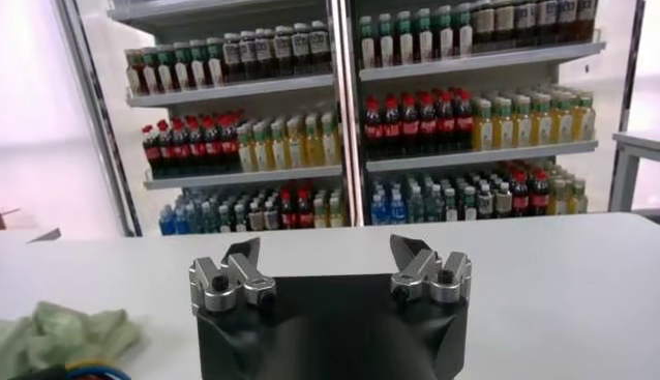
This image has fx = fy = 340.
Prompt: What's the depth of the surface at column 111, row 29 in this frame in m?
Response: 2.1 metres

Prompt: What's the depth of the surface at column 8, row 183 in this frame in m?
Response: 2.4 metres

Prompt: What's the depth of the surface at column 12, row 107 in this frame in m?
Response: 2.2 metres

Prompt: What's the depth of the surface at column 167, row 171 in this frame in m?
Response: 1.6 metres

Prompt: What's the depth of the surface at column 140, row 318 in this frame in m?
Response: 0.4 metres

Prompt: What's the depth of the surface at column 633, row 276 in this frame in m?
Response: 0.4 metres

